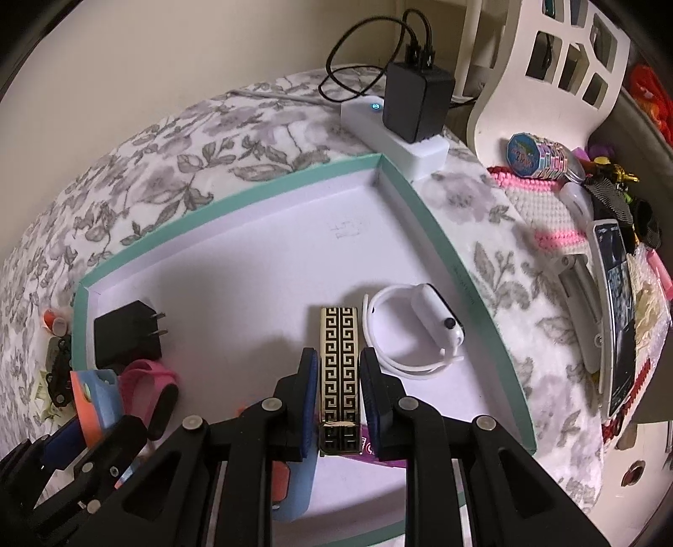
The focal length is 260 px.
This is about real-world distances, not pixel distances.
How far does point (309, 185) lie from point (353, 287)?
0.275 feet

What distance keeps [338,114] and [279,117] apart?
0.070 meters

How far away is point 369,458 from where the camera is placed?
115 mm

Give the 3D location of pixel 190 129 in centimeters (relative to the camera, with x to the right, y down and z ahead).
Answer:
(-19.8, -21.9, 26.3)

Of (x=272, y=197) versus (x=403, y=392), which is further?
(x=272, y=197)

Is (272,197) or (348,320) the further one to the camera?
(272,197)

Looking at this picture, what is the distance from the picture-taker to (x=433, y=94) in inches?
5.43

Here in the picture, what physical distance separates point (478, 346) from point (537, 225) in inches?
6.57

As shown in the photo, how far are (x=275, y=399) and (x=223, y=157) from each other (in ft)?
0.810

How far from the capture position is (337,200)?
0.193m

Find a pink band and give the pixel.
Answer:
(152, 385)

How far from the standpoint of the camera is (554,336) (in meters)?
0.145

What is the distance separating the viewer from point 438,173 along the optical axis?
0.681ft

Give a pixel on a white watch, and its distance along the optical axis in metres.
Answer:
[417, 333], 0.152 metres

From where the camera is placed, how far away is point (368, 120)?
0.667ft

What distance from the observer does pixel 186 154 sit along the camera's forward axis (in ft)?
0.779

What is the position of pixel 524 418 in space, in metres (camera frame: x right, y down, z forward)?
(0.109, 0.074, 0.105)

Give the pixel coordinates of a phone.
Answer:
[618, 312]

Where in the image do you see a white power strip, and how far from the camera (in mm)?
(396, 139), 189 mm

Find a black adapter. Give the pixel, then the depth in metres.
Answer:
[419,101], 0.144 metres

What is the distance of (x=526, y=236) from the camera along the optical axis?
181mm
